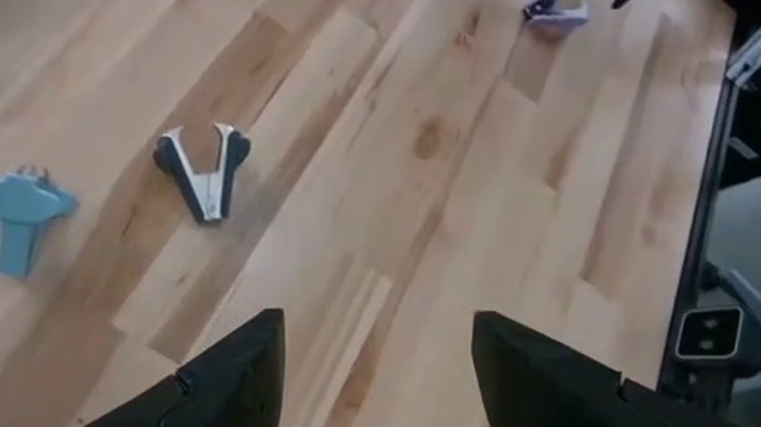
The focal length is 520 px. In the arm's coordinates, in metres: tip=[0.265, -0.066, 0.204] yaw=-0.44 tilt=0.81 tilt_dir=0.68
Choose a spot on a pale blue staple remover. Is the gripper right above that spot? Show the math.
Pale blue staple remover: pixel (21, 196)
Spot straight below the gripper: (201, 404)
Offset right in the picture ≈ -0.097 m
Offset up in the picture ≈ 0.087 m
Picture right, in the arm's axes = (cos(yaw), sin(yaw)) = (cos(-0.44), sin(-0.44)) = (0.905, -0.426)
Picture up, in the arm's axes = (-sin(yaw), cos(yaw)) = (0.426, 0.905)
Move = offset right × picture right + offset up × picture up = -0.097 × (0.905, -0.426) + 0.087 × (0.426, 0.905) = (-0.051, 0.120) m
Target = tip + move = (0.265, -0.066) + (-0.051, 0.120) = (0.214, 0.054) m
Length of the move = √((-0.051)² + 0.120²) = 0.130 m
Lined up (within 0.02 m)? 0.130 ≥ 0.02, so no
